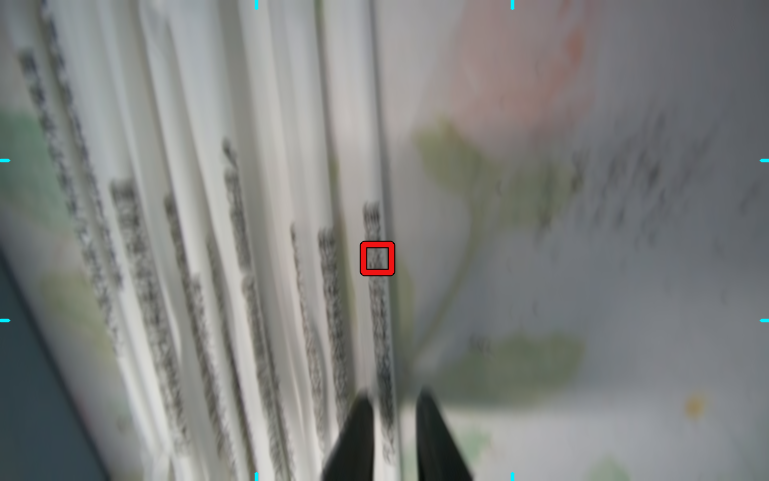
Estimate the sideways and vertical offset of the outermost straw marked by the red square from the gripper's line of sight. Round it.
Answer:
left by 0cm, up by 4cm
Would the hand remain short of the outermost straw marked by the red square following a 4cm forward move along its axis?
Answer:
no
